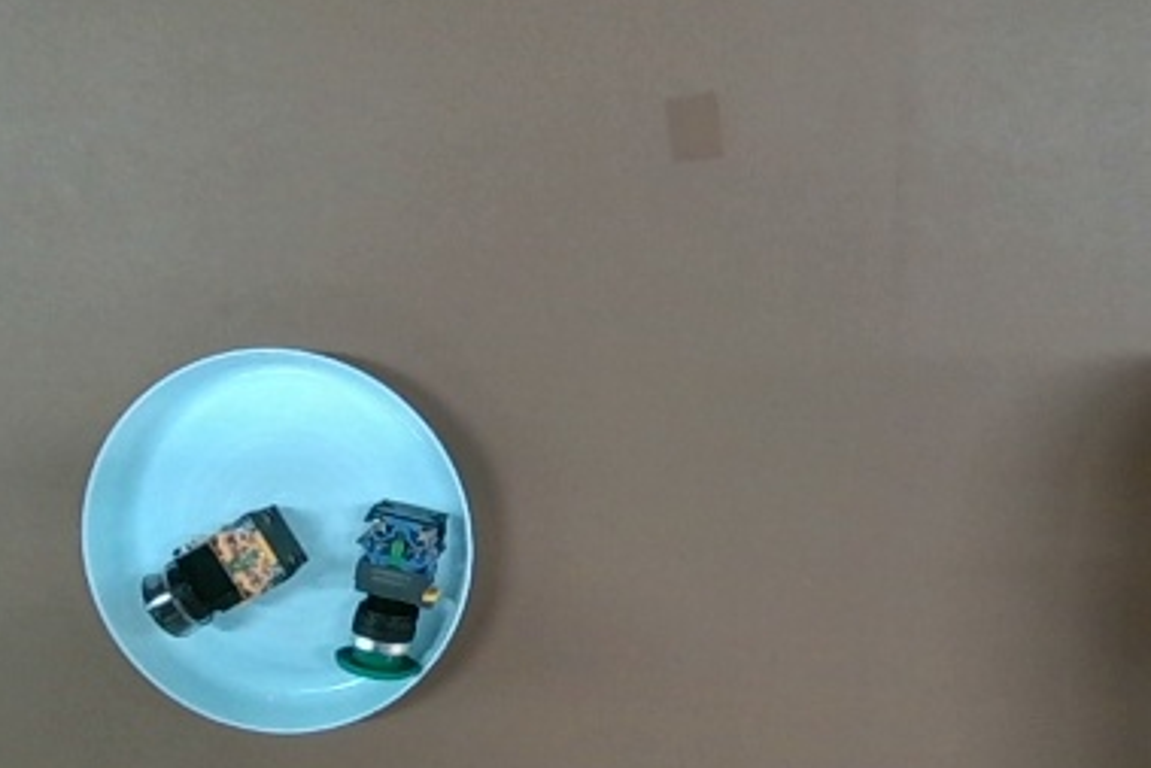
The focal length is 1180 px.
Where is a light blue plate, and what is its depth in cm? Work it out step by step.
Location: (296, 432)
Edge pixels: (83, 541), (472, 541)
Size in pixels = 472 - 83 = 389 px
True size: about 18.7 cm
Depth = focal length * true size / size in pixels = 1180 * 18.7 / 389 = 56.7 cm
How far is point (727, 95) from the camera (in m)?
0.539
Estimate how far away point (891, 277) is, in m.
0.547
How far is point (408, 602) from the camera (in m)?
0.546
